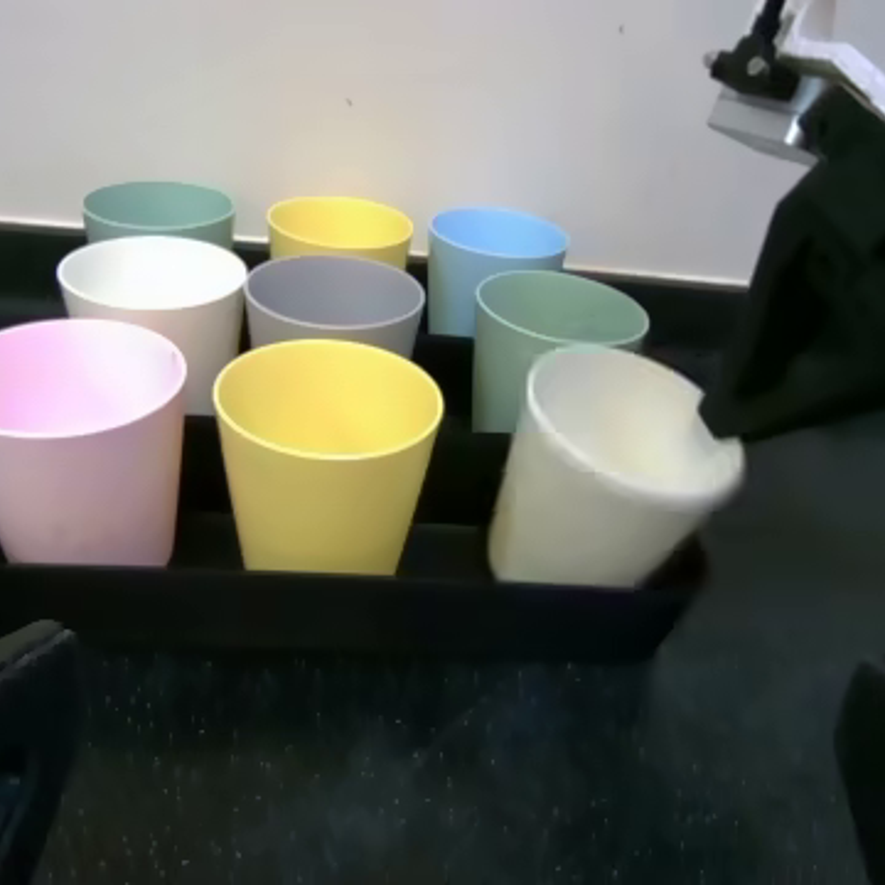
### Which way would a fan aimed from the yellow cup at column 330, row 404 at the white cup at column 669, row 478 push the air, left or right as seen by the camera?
right

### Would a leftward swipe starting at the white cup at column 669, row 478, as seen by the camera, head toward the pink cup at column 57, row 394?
yes

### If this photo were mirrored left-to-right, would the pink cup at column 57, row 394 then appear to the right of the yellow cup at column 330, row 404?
yes

